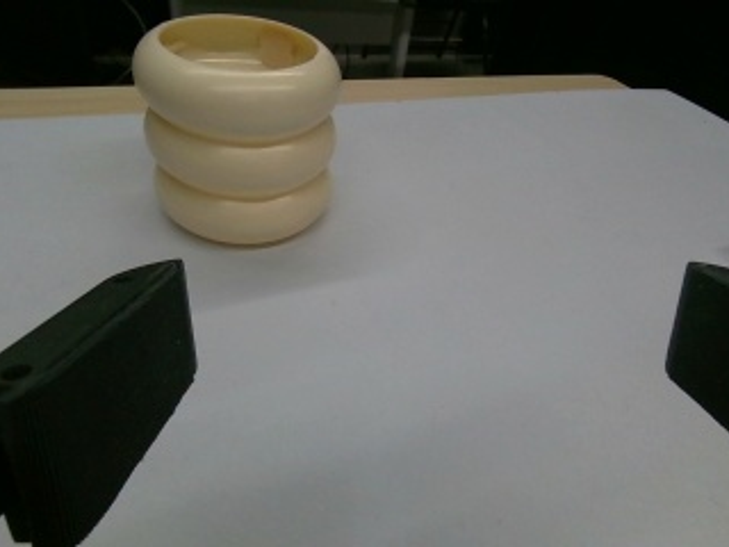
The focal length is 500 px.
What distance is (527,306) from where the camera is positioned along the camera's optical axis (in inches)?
11.02

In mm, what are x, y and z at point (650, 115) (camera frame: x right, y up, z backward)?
(330, 183, -545)

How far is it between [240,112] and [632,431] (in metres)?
0.236

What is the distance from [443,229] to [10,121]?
306 millimetres

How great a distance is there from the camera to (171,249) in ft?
0.919

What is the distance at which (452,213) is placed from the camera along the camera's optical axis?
0.341 m

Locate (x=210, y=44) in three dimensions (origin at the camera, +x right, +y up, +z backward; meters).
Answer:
(-0.088, 0.131, -0.289)

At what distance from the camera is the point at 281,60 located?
0.964 ft

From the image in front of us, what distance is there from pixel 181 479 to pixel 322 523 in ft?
0.180

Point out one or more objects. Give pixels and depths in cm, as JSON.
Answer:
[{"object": "cream ribbed cup", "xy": [235, 126], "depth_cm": 23.5}]

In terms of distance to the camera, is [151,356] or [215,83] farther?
[215,83]

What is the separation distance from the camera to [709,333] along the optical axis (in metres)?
0.081

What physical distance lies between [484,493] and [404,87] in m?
0.453

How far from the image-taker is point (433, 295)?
0.277 meters

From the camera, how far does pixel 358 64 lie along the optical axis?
2162mm

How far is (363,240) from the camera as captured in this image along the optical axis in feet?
1.004

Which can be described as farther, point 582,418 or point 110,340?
point 582,418

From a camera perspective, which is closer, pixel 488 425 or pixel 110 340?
pixel 110 340
